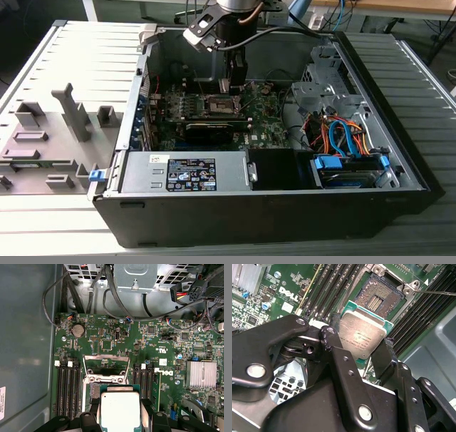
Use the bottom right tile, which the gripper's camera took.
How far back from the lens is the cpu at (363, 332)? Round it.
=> about 0.14 metres
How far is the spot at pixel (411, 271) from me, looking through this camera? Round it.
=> about 0.19 metres
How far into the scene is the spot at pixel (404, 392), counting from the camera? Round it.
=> about 0.09 metres
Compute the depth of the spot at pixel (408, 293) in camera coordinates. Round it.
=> about 0.20 metres
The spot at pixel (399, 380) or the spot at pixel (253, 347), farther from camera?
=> the spot at pixel (399, 380)
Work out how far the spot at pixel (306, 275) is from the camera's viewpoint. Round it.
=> about 0.20 metres
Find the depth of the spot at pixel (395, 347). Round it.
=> about 0.25 metres
